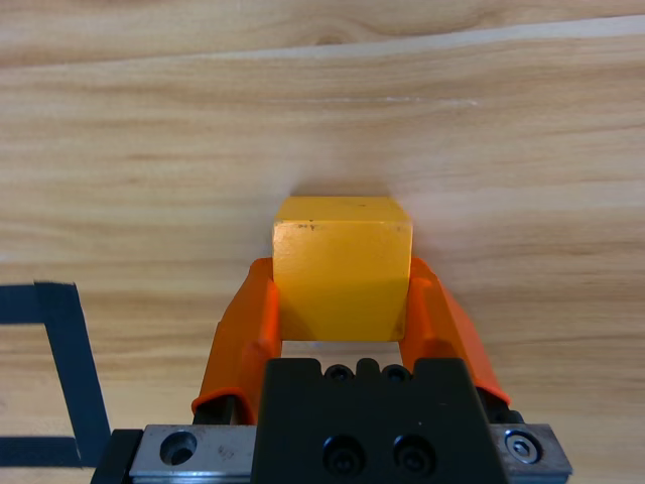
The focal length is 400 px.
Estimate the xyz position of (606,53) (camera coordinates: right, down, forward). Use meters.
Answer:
(0.095, -0.066, 0.131)

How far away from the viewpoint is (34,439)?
0.20 metres

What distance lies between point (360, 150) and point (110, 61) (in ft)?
0.32

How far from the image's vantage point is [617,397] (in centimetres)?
16.7

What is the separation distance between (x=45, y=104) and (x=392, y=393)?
165 millimetres

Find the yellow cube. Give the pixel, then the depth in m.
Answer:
[343,266], 0.121 m

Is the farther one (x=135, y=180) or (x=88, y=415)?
(x=88, y=415)

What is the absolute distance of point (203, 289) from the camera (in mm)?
168

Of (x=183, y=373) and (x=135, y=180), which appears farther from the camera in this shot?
(x=183, y=373)

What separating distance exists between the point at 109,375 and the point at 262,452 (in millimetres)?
152

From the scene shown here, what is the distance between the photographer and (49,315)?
0.18 meters

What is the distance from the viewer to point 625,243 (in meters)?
0.15

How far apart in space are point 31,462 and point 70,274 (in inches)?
4.43

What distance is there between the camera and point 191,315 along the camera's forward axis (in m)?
0.17

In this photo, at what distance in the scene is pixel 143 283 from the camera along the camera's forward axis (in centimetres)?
16.9

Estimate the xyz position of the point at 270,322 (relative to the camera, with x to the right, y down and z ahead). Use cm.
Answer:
(-1.4, 2.0, 11.1)

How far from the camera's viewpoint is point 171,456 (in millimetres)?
77

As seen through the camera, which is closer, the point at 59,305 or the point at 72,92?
the point at 72,92
